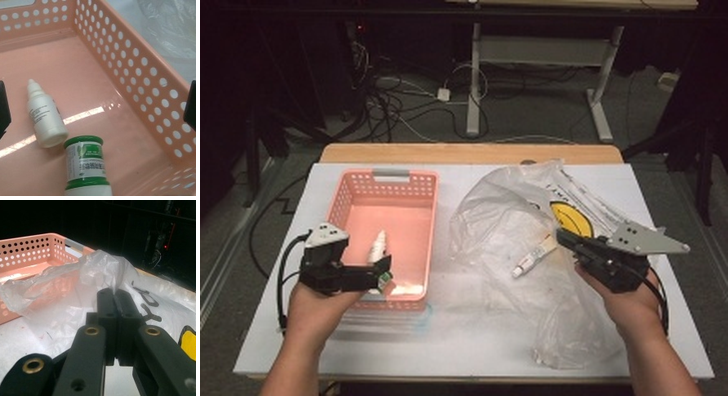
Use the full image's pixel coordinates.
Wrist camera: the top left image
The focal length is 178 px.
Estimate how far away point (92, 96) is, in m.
0.23
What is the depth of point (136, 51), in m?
0.19
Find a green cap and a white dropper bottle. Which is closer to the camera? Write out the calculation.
Green cap: at (85, 182), depth ≈ 14.1 cm
White dropper bottle: at (43, 117), depth ≈ 17.6 cm
Comparison: 14.1 < 17.6
Closer: green cap
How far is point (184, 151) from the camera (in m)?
0.17
